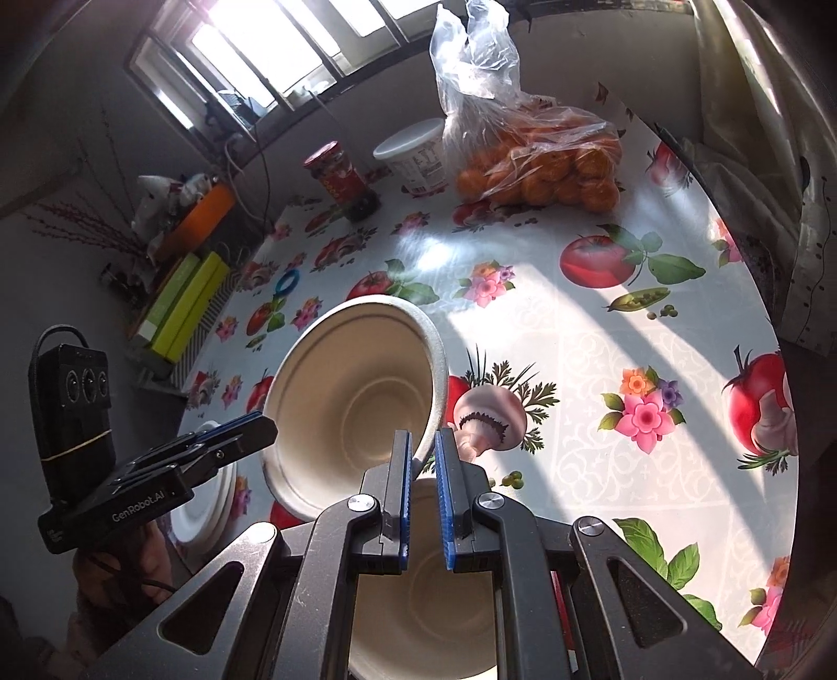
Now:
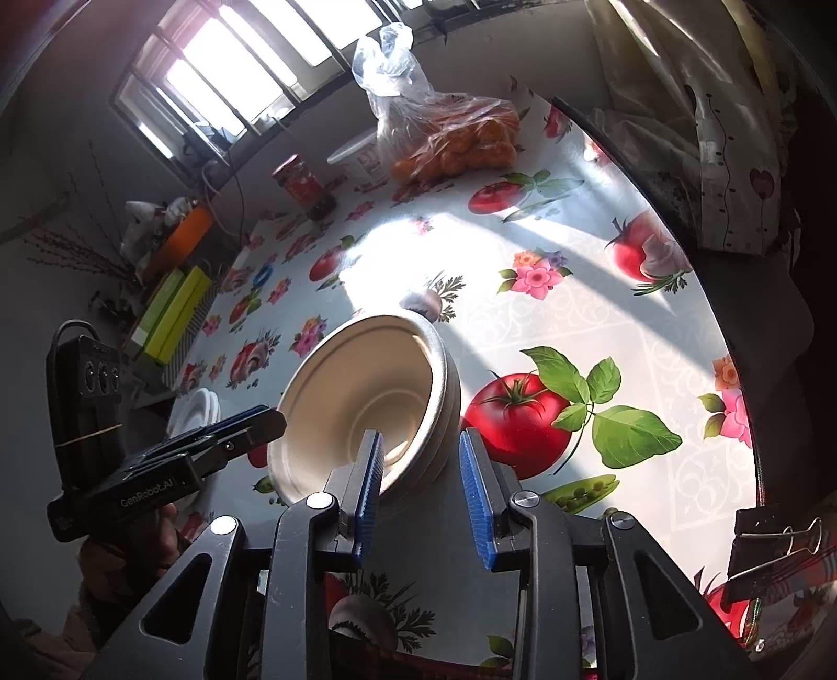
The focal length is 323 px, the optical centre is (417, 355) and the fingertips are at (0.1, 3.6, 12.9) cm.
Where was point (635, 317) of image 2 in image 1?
[731, 497]
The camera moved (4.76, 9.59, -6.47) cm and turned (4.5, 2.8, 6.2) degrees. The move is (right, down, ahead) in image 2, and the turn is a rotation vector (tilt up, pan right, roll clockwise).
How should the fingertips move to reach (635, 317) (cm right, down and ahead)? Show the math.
Match in image 1: (731, 497)
Lens distortion: too large to triangulate
Estimated depth: about 17.2 cm
Right of the camera: about 14.0 cm
Down from the camera: about -2.4 cm
From the fingertips = (right, down, depth) - fingertips = (14.0, -2.4, 17.2) - (0.1, 3.6, 12.9) = (13.9, -6.0, 4.3) cm
Between the fingers? no
